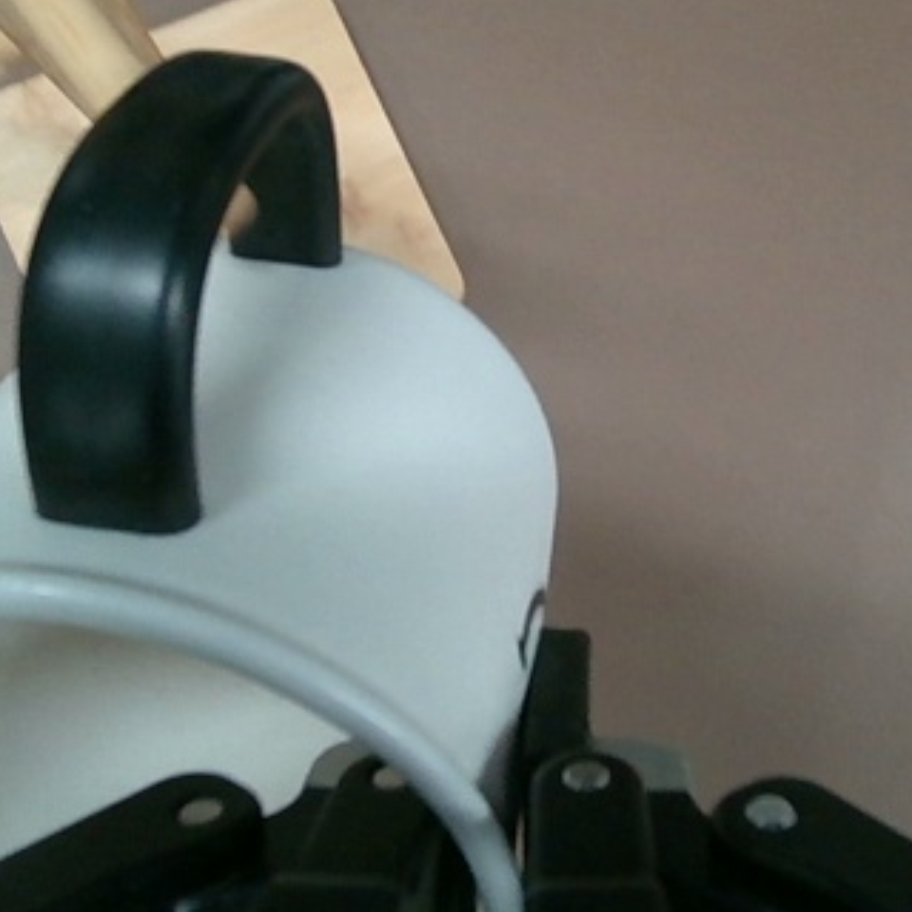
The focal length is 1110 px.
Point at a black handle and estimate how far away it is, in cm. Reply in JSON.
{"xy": [178, 272], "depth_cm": 10.3}
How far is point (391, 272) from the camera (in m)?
0.166
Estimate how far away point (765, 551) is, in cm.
48.9
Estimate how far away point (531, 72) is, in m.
0.497
